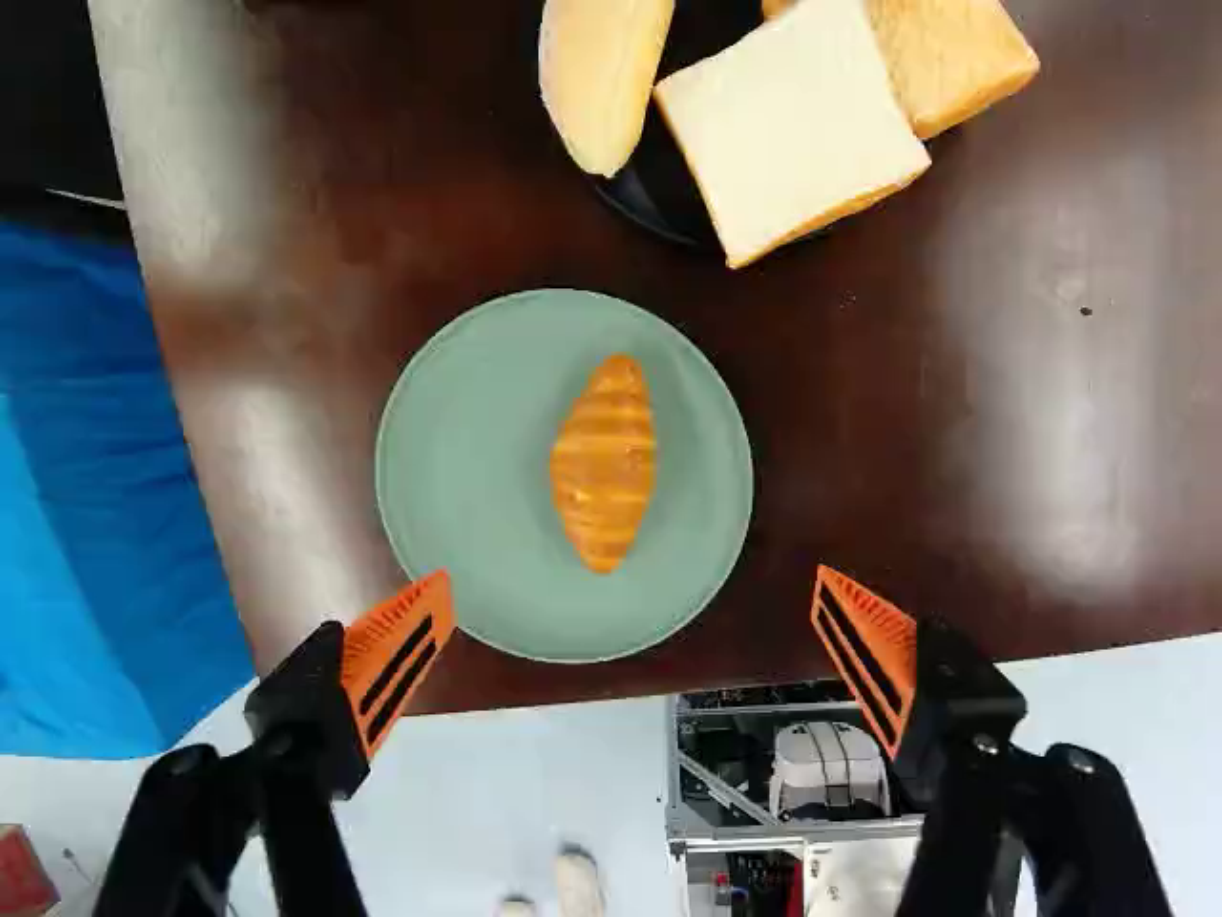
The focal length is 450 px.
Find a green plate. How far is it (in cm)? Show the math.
Pixel: (459, 518)
Endpoints: (427, 341), (703, 608)
Span in the image = sqrt((703 - 427)^2 + (608 - 341)^2) = 384 px
Physical span ≈ 26.0 cm
Distance = focal length * physical span / span in the image = 450 * 26.0 / 384 = 30.5 cm
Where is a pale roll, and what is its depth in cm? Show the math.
Pixel: (604, 77)
Endpoints: (541, 88), (652, 88)
Span in the image = 652 - 541 = 111 px
Physical span ≈ 5.9 cm
Distance = focal length * physical span / span in the image = 450 * 5.9 / 111 = 23.9 cm
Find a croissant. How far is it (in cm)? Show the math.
Pixel: (604, 467)
Endpoints: (603, 360), (603, 572)
Span in the image = 572 - 360 = 212 px
Physical span ≈ 13.8 cm
Distance = focal length * physical span / span in the image = 450 * 13.8 / 212 = 29.3 cm
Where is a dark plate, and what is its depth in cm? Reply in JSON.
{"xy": [648, 205], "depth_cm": 28.0}
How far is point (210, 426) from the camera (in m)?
0.33
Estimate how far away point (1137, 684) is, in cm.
110.2
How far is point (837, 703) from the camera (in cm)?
88.7
